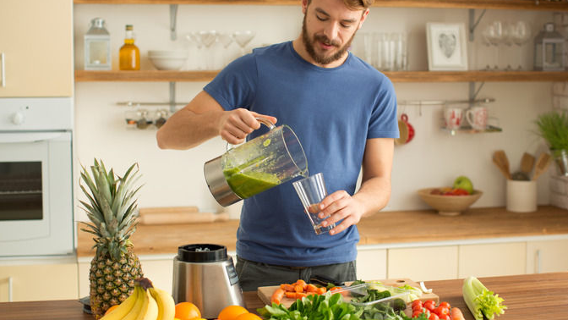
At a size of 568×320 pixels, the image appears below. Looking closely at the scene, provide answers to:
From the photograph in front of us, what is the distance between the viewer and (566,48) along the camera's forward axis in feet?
12.8

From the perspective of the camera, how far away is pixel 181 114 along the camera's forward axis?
81.4 inches

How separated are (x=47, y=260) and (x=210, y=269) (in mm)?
1742

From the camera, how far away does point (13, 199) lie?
10.3 ft

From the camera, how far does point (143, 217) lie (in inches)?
140

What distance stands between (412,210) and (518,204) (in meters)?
0.61

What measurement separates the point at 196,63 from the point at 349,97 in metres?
1.63

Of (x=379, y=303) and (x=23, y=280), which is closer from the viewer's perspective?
(x=379, y=303)

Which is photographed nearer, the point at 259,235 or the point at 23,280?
the point at 259,235

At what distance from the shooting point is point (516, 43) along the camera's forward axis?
3762 millimetres

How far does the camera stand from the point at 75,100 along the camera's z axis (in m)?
3.56

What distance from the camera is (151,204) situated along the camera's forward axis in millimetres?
3695

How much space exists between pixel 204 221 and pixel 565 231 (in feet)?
6.20

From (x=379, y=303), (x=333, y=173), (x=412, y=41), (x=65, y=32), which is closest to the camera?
(x=379, y=303)

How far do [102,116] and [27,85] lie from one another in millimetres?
583

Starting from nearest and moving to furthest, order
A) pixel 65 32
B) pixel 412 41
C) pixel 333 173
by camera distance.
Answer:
pixel 333 173
pixel 65 32
pixel 412 41

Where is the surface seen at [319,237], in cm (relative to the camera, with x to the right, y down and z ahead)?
(12, 25, 216)

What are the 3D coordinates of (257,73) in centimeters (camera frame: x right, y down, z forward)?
(-9, -28, 217)

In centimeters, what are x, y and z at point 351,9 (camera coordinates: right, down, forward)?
(20, -44, 198)

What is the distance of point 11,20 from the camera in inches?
119

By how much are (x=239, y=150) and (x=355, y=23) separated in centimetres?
62

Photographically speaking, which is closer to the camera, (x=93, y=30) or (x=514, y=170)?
(x=93, y=30)

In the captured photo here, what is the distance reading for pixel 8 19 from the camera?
3.02m
